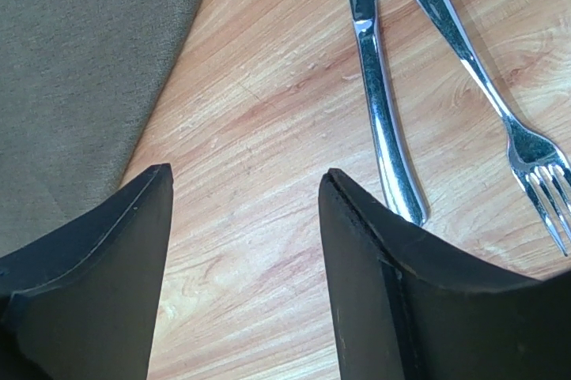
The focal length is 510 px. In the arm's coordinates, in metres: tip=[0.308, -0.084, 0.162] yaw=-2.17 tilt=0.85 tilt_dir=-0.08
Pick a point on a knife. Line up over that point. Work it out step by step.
Knife: at (369, 49)
Where the gripper would land: (381, 109)
Error right in the image ~ -0.007 m
Error up in the image ~ 0.032 m
Image right, in the arm's axes = (cos(yaw), sin(yaw)) = (cos(-2.17), sin(-2.17)) = (-0.564, -0.826)
Image up, in the arm's axes = (-sin(yaw), cos(yaw)) = (0.826, -0.564)
Move = error right * image right + error up * image up = -0.007 * (-0.564, -0.826) + 0.032 * (0.826, -0.564) = (0.030, -0.012) m
Goal = tip + move = (0.308, -0.084) + (0.030, -0.012) = (0.338, -0.096) m
Distance to move = sqrt(0.030**2 + (-0.012)**2) = 0.032 m
Lined up before the move (within 0.02 m)? 0.032 >= 0.02, so no
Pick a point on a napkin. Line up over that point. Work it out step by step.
Napkin: at (31, 72)
Where the gripper would land: (381, 109)
Error right in the image ~ -0.287 m
Error up in the image ~ 0.010 m
Image right, in the arm's axes = (cos(yaw), sin(yaw)) = (cos(-2.17), sin(-2.17)) = (-0.564, -0.826)
Image up, in the arm's axes = (-sin(yaw), cos(yaw)) = (0.826, -0.564)
Move = error right * image right + error up * image up = -0.287 * (-0.564, -0.826) + 0.010 * (0.826, -0.564) = (0.170, 0.231) m
Goal = tip + move = (0.308, -0.084) + (0.170, 0.231) = (0.478, 0.147) m
Distance to move = sqrt(0.170**2 + 0.231**2) = 0.287 m
Lined up before the move (within 0.02 m)? 0.287 >= 0.02, so no
